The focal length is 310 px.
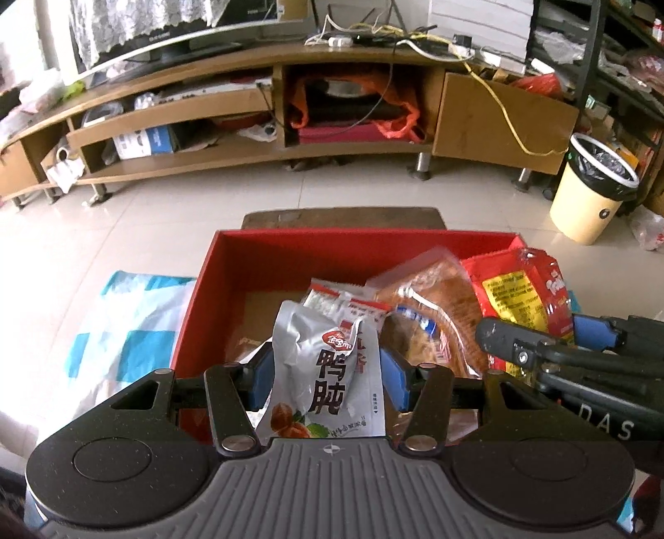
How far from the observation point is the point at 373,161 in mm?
948

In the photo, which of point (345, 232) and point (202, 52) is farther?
point (202, 52)

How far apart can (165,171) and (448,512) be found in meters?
0.949

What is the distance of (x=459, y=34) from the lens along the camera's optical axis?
721 mm

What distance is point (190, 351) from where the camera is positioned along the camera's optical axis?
18.8cm

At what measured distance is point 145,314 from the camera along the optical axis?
10.74 inches

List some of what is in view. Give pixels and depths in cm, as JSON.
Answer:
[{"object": "blue-and-white checked cloth", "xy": [125, 324], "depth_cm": 26.3}, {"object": "open red cardboard box", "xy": [291, 253], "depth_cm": 26.9}, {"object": "white-and-red sachet", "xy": [340, 301], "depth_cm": 21.8}]

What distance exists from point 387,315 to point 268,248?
0.389 feet

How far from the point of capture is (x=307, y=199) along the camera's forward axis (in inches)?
32.53

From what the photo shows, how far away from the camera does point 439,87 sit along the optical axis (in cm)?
63.0

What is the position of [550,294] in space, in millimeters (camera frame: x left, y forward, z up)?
(-119, 138, -7)

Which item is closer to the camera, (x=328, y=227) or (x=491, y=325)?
(x=491, y=325)

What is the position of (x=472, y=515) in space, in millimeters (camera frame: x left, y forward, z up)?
(-24, 37, -40)

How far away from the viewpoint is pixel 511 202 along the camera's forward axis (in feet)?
2.755

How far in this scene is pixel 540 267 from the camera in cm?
14.6

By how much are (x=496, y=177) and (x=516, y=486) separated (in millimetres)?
1107

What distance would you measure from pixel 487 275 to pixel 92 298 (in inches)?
32.95

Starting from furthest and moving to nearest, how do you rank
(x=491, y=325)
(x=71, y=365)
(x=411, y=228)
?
(x=411, y=228)
(x=71, y=365)
(x=491, y=325)
